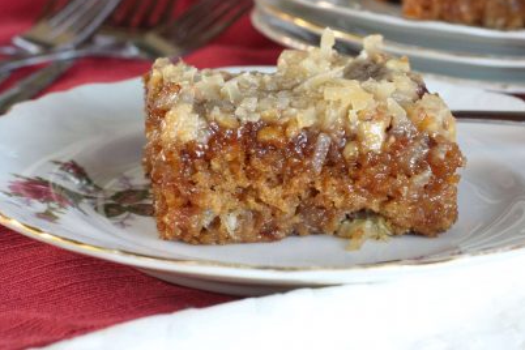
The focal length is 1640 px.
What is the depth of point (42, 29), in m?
0.550
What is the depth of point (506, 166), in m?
0.405
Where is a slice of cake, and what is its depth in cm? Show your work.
Location: (298, 149)
Edges: (146, 149), (460, 154)
Size in pixels = sqrt((460 - 146)^2 + (154 - 149)^2) = 314 px
Real size ≈ 7.0 cm
Depth = focal length * real size / size in pixels = 1640 * 7.0 / 314 = 36.6 cm
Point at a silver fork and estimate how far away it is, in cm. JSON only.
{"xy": [116, 24], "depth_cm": 56.6}
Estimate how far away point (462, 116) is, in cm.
41.5
